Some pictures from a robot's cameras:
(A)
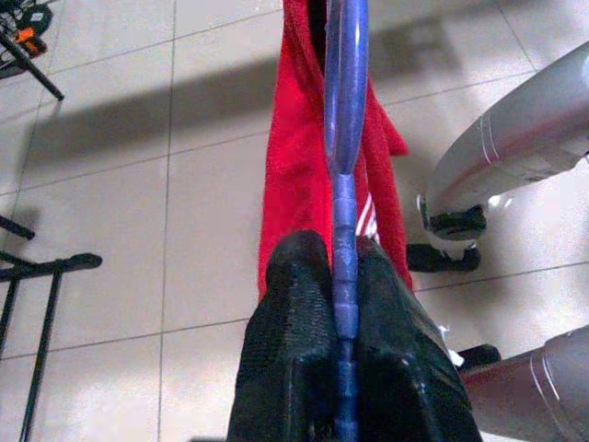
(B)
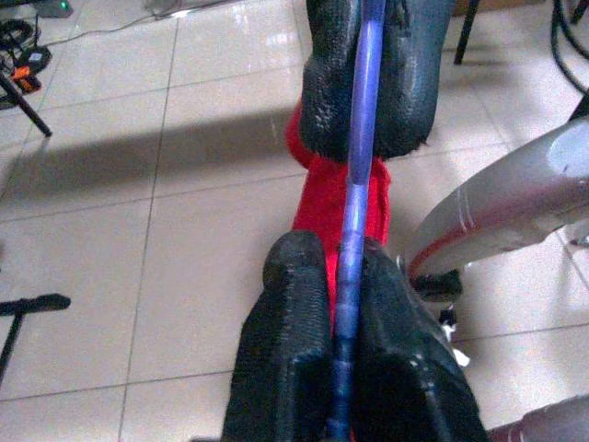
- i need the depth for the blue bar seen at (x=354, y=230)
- 7.8 centimetres
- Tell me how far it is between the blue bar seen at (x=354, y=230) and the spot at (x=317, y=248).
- 1.0 centimetres
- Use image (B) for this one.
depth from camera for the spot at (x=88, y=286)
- 97.5 centimetres
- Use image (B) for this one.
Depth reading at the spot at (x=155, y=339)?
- 89.2 centimetres
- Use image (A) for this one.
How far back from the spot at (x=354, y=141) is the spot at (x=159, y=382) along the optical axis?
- 77.9 centimetres
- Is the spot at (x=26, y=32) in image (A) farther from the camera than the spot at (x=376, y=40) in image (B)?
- Yes
